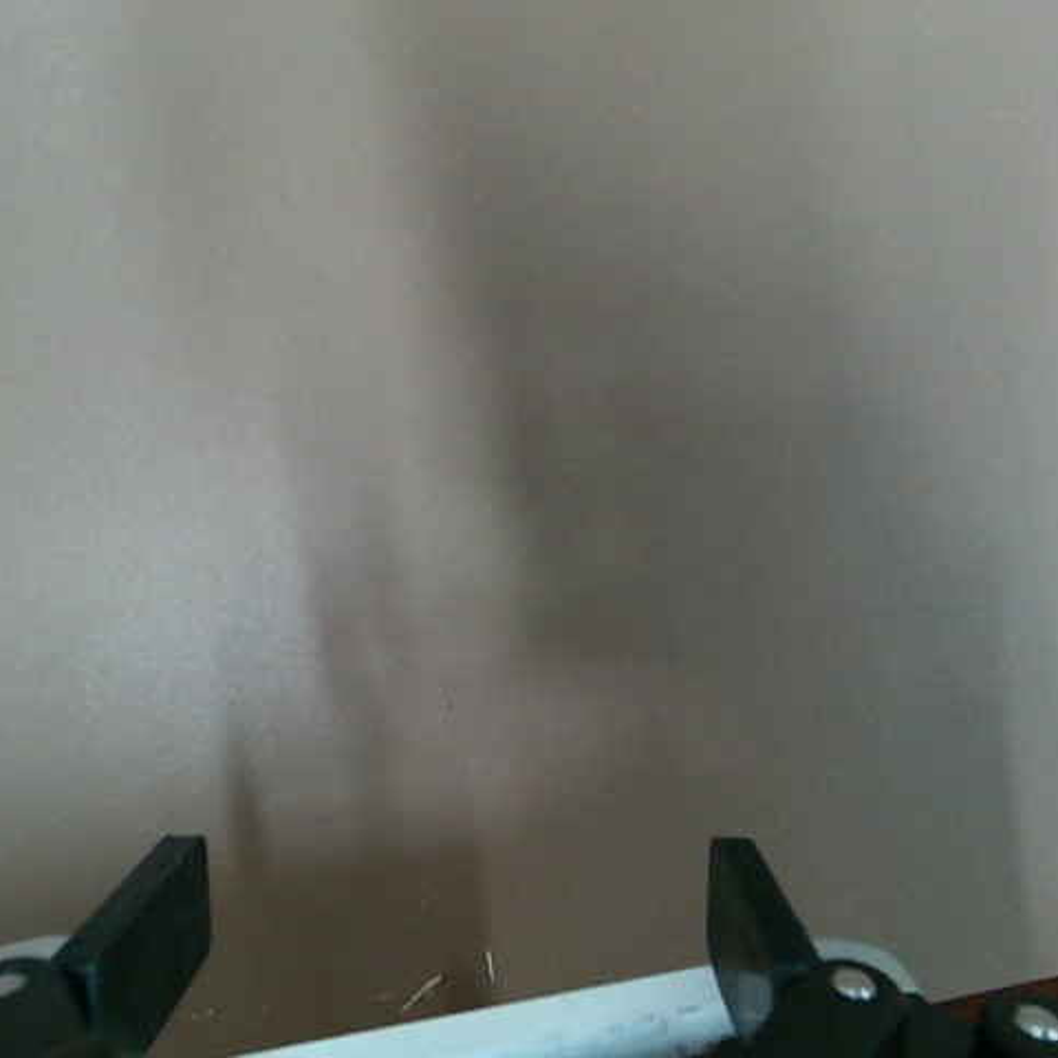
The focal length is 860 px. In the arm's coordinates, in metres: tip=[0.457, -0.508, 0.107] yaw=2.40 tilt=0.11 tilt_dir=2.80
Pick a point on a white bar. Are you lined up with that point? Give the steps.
White bar: at (554, 1019)
Where the gripper would land: (449, 712)
Gap right in the picture ≈ 0.017 m
Gap up in the picture ≈ -0.027 m
Picture right, in the arm's axes = (cos(yaw), sin(yaw)) = (cos(2.40), sin(2.40)) = (-0.737, 0.675)
Picture up, in the arm's axes = (-sin(yaw), cos(yaw)) = (-0.675, -0.737)
Move = gap right · picture right + gap up · picture up = 0.017 · (-0.737, 0.675) + (-0.027) · (-0.675, -0.737) = (0.006, 0.031) m
Goal = tip + move = (0.457, -0.508) + (0.006, 0.031) = (0.463, -0.477) m
Distance to move = √(0.006² + 0.031²) = 0.032 m
Lined up (within 0.02 m)? 0.032 ≥ 0.02, so no
